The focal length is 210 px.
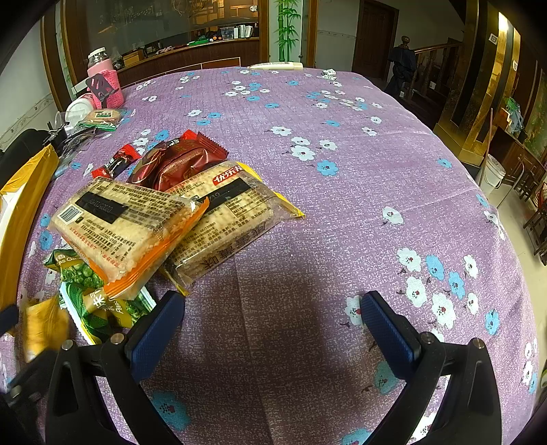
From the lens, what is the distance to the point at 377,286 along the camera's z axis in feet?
0.374

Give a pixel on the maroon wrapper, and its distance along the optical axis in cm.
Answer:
(171,164), 14.4 cm

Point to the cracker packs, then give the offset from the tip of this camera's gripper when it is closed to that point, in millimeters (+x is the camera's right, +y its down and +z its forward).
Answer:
(123,226), offset (-75, -39, -45)

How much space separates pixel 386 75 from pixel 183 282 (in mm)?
5000

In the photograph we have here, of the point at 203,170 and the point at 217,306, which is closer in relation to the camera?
the point at 217,306

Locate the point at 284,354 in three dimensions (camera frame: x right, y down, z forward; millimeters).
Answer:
(6, 63, 93)

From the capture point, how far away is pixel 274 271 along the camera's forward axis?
121 mm

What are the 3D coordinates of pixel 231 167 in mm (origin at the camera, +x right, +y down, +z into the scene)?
(-31, -47, 150)

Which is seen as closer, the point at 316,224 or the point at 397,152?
the point at 316,224

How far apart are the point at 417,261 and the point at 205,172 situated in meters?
0.169

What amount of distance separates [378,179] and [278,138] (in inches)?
4.41

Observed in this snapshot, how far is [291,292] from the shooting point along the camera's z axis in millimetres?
114

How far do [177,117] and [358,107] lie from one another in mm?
279

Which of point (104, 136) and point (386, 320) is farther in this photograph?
point (104, 136)

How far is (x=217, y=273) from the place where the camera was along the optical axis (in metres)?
0.121

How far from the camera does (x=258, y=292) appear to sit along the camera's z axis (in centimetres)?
11.4

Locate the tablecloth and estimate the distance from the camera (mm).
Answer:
(342,205), 153 mm

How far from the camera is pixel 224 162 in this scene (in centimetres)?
15.5

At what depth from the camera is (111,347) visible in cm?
5.3

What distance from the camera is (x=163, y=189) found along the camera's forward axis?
0.138 metres
